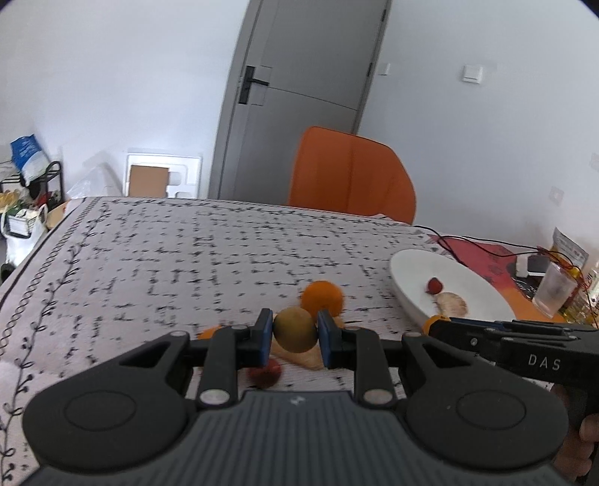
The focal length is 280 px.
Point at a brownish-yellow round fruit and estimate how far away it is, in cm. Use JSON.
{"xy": [294, 329], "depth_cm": 13.4}
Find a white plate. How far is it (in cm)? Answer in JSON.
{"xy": [412, 268], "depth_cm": 37.8}
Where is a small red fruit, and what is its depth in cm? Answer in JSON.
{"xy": [265, 377], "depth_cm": 18.4}
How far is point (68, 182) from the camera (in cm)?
129.4
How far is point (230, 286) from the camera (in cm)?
28.3
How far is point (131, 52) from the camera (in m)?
1.066
